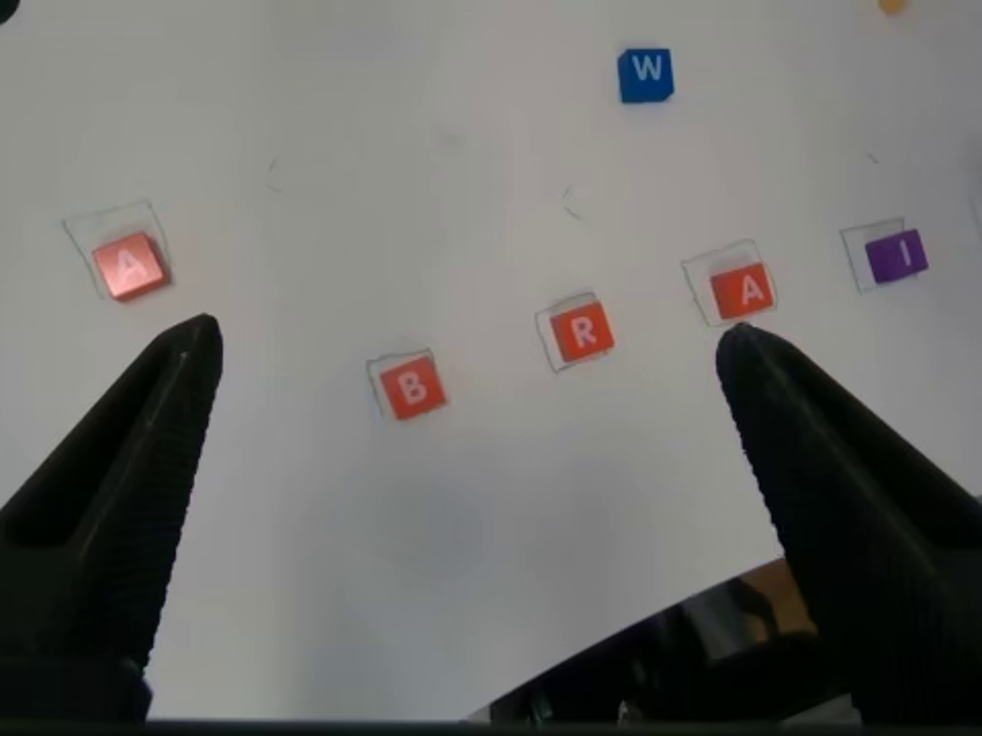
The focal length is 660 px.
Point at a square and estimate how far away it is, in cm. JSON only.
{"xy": [897, 254], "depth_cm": 44.3}
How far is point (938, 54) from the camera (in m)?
0.471
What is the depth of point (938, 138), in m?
0.469
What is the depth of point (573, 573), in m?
0.410
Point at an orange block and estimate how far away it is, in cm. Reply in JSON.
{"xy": [741, 287], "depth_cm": 42.2}
